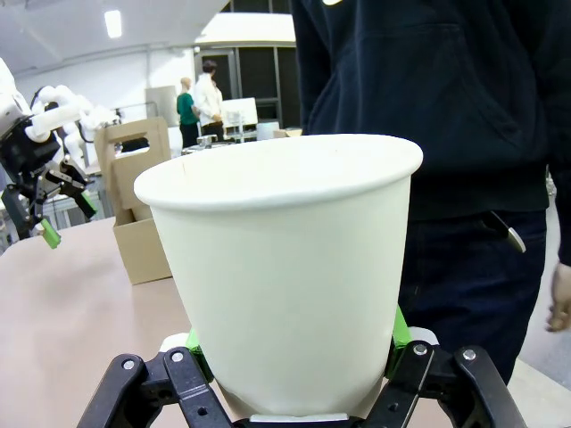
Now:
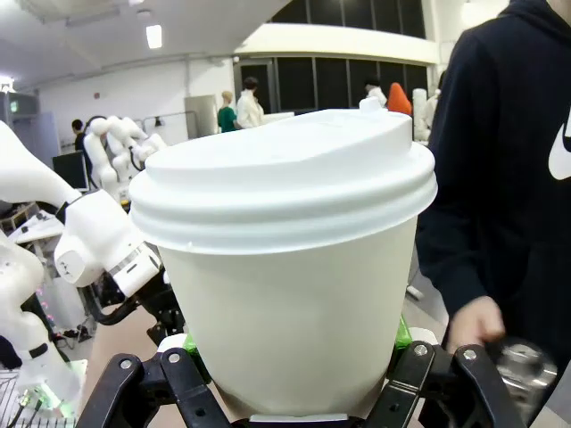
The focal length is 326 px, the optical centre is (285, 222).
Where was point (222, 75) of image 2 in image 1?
[183, 65]
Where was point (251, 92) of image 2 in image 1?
[209, 75]
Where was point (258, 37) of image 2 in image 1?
[218, 25]
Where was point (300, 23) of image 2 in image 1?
[261, 12]
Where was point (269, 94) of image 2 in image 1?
[231, 85]
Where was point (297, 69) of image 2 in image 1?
[258, 58]
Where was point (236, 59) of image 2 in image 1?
[197, 49]
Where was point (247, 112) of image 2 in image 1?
[205, 95]
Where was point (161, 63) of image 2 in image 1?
[121, 55]
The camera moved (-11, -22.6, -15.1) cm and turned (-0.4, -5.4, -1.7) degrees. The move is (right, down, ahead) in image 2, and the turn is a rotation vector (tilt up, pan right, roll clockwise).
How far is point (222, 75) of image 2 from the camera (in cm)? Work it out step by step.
Same point in image 1: (183, 65)
Lens distortion: too large to triangulate
Depth ≈ 586.8 cm
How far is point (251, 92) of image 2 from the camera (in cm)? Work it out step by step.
Same point in image 1: (209, 75)
Lens distortion: too large to triangulate
Depth ≈ 414.1 cm
